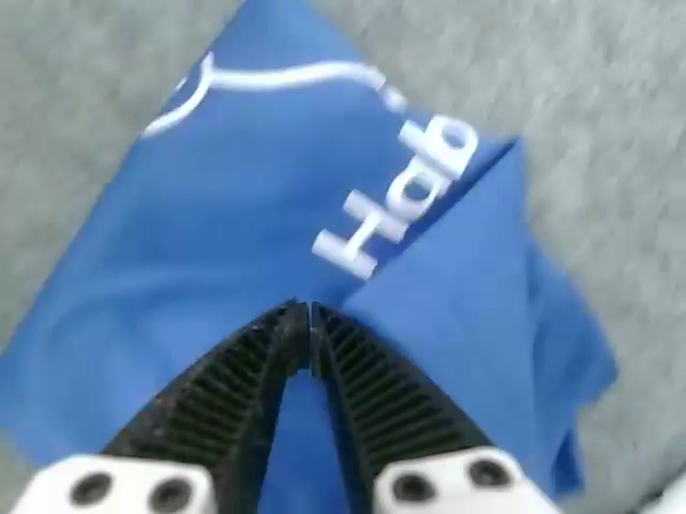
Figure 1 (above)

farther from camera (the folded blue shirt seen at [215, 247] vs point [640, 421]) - point [640, 421]
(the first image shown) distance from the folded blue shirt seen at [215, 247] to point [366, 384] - 7 cm
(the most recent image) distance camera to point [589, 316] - 16 cm
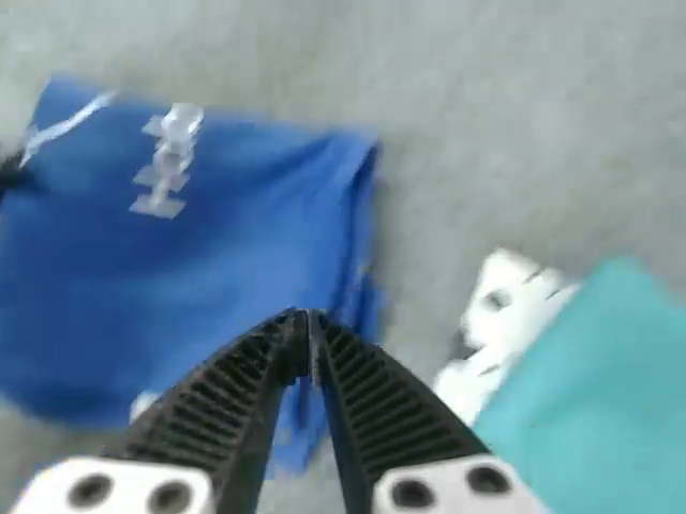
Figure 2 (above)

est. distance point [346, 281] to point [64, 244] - 13 cm
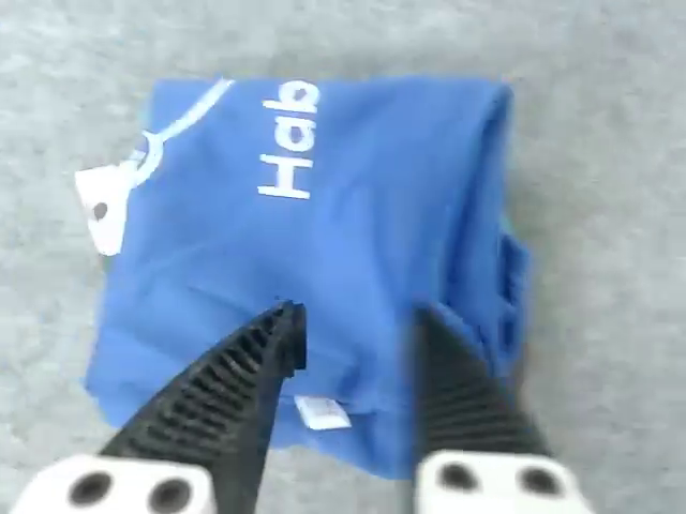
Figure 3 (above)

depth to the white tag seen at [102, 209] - 24 cm
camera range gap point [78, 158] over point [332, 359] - 6 cm
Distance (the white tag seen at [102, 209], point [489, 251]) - 19 cm
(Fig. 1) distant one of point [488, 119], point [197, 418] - point [488, 119]
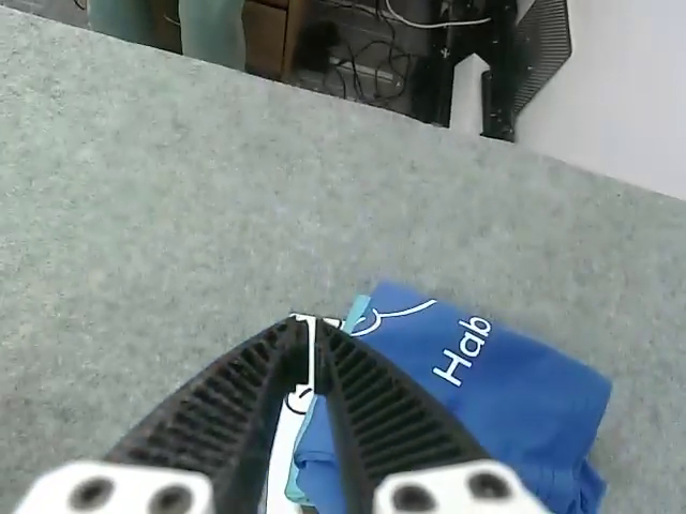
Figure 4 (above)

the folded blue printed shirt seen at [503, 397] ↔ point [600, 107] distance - 66 cm
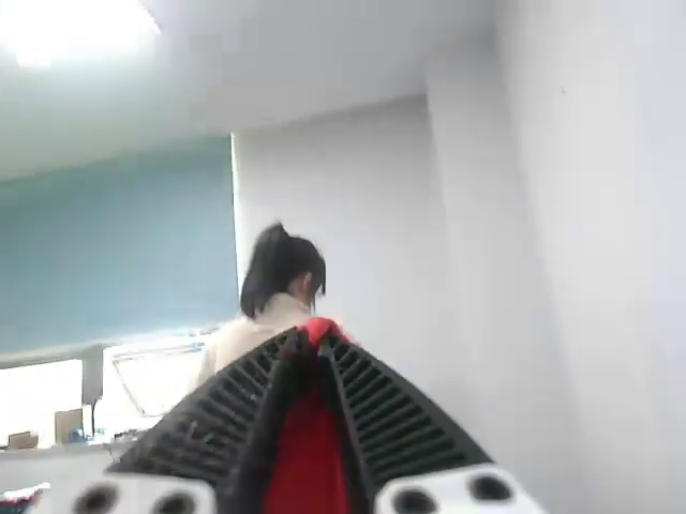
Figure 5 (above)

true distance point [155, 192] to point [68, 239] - 62 cm
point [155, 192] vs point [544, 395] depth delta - 110 cm
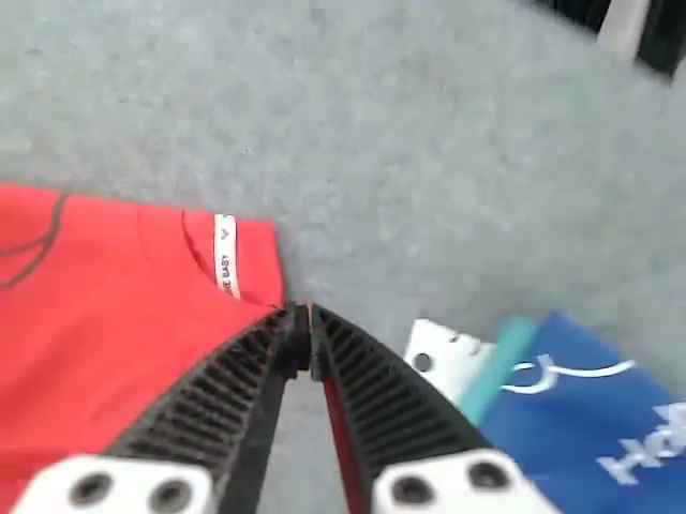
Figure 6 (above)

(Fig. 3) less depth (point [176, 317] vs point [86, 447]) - point [176, 317]
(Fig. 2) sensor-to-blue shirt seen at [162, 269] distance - 23 cm
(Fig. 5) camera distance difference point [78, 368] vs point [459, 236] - 80 cm
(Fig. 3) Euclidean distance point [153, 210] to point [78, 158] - 8 cm
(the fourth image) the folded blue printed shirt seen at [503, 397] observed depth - 29 cm
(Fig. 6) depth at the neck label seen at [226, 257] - 25 cm
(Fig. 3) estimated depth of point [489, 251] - 19 cm
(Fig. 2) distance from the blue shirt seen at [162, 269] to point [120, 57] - 10 cm
